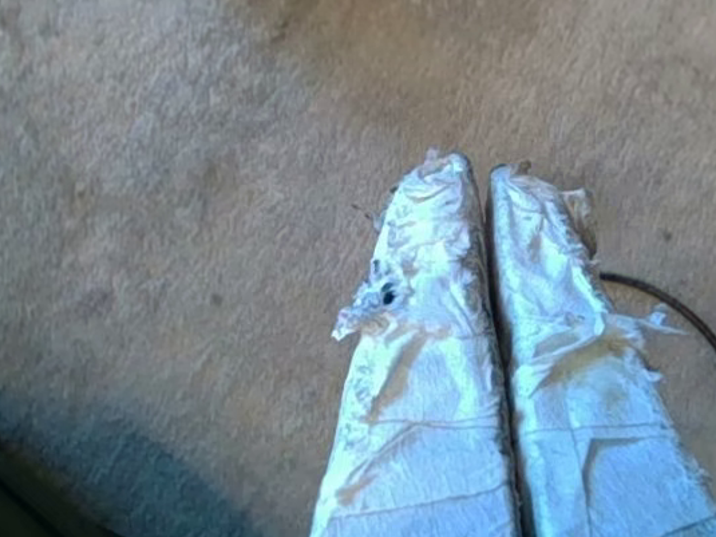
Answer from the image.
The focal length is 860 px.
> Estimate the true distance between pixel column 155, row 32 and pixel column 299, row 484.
31.7 cm
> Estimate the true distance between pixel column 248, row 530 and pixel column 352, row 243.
20.7 cm
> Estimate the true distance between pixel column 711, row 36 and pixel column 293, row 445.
38.6 cm
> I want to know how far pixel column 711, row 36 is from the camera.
54.2 cm
